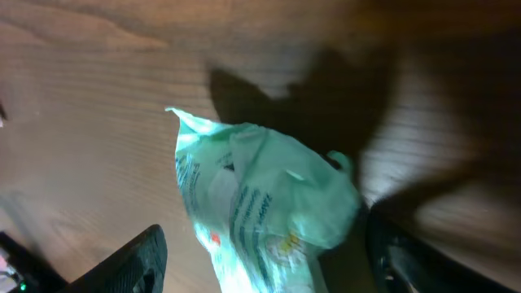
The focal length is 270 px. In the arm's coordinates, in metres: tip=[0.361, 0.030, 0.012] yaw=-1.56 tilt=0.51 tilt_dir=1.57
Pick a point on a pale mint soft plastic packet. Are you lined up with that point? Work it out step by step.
Pale mint soft plastic packet: at (272, 203)
Where the gripper would land: (286, 204)
Error right in the picture ≈ 0.009 m (as if seen from straight overhead; perspective puts the point's pixel left of the landing spot)
Error up in the picture ≈ 0.027 m
Picture right, in the arm's axes = (cos(yaw), sin(yaw)) = (cos(-1.56), sin(-1.56)) = (0.011, -1.000)
Picture up, in the arm's axes = (-sin(yaw), cos(yaw)) = (1.000, 0.011)
Move = error right * picture right + error up * picture up = 0.009 * (0.011, -1.000) + 0.027 * (1.000, 0.011) = (0.027, -0.009) m
Target = tip + move = (0.361, 0.030) + (0.027, -0.009) = (0.388, 0.021) m
Distance to move = sqrt(0.027^2 + (-0.009)^2) = 0.028 m
Lined up (within 0.02 m)? 0.028 >= 0.02, so no
